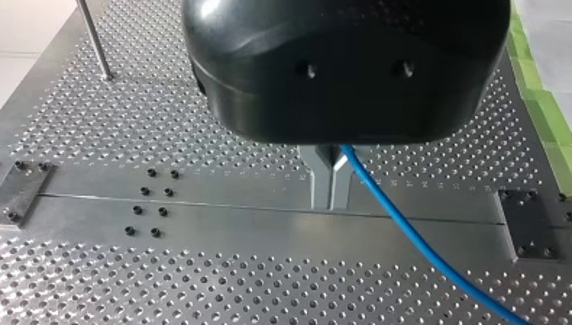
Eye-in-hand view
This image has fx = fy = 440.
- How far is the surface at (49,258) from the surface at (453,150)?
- Approximately 526 millimeters.
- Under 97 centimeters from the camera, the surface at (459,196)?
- Yes.
